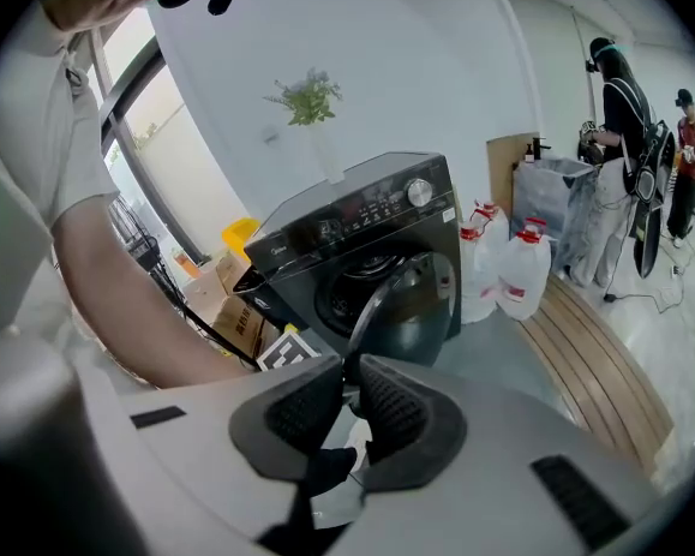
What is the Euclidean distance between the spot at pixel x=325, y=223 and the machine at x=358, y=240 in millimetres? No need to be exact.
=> about 92 mm
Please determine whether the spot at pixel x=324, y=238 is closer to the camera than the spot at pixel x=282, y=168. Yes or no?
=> yes
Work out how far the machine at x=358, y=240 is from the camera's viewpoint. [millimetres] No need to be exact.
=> about 453 mm
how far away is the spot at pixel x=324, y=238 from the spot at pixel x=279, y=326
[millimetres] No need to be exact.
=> about 1136 mm
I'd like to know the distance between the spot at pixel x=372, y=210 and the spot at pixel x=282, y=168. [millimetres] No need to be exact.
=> about 868 mm
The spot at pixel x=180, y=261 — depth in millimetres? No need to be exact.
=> about 1229 mm
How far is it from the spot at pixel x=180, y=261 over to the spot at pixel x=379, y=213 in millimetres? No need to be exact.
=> about 1703 mm
